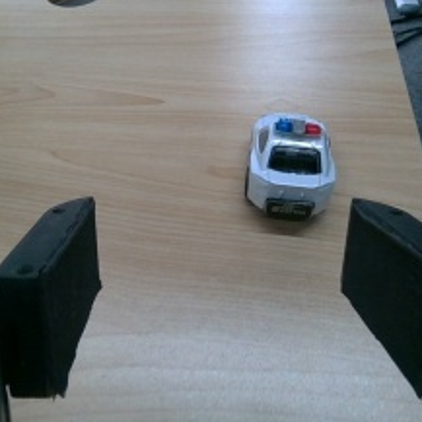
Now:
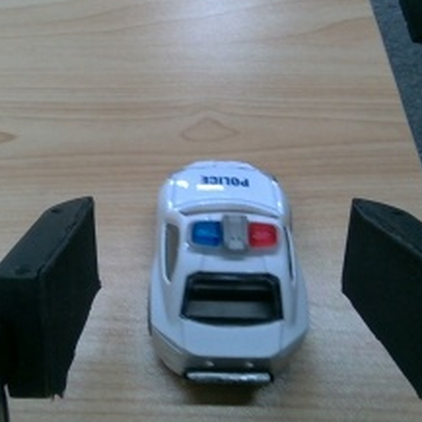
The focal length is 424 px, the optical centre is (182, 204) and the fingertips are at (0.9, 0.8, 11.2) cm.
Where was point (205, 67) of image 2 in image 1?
[279, 71]
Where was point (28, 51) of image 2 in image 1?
[169, 58]
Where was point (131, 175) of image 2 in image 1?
[233, 125]
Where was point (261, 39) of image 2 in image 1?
[317, 58]
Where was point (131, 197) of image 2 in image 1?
[233, 135]
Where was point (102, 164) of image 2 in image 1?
[216, 118]
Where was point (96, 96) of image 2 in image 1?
[212, 83]
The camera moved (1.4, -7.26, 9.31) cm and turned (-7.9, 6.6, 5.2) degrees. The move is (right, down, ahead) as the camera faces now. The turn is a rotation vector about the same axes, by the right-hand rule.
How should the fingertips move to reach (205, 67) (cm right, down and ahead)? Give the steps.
Match in image 1: (279, 71)
Lens distortion: small
Without the rotation = (279, 71) rotated by (7.9, -6.6, -5.2) degrees = (217, 0)
Disparity in y = 0 - 67 = -67 px
Pixels from centre = 0 - 204 = -204 px
Depth = (focal length * move down - pixels from centre * move ahead) / disparity = (424 * (-7.26) - (-204) * 9.31) / (-67) = (-3078.24 - (-1899.24)) / (-67) = -1179 / (-67) = 17.6 cm
Right of the camera = (x - centre x) * depth / focal length = (205 - 182) * 17.6 / 424 = 1.0 cm
Down from the camera = (y - centre y) * depth / focal length = (67 - 204) * 17.6 / 424 = -5.7 cm
Offset = (right, down, depth) - fingertips = (1.0, -5.7, 17.6) - (0.9, 0.8, 11.2) = (0.1, -6.5, 6.4) cm
Between the fingers? no
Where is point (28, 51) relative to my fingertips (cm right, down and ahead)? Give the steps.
Match in image 1: (169, 58)
Lens distortion: small
Without the rotation = (169, 58) rotated by (7.9, -6.6, -5.2) degrees = (100, -9)
Disparity in x = 100 - 28 = 72 px
Pixels from centre = 100 - 182 = -82 px
Depth = (focal length * move right - pixels from centre * move ahead) / disparity = (424 * 1.4 - (-82) * 9.31) / 72 = (593.6 - (-763.42)) / 72 = 1357.02 / 72 = 18.8 cm
Right of the camera: about -7.0 cm
Down from the camera: about -6.9 cm
Offset = (right, down, depth) - fingertips = (-7.0, -6.9, 18.8) - (0.9, 0.8, 11.2) = (-7.9, -7.7, 7.6) cm
Between the fingers? no
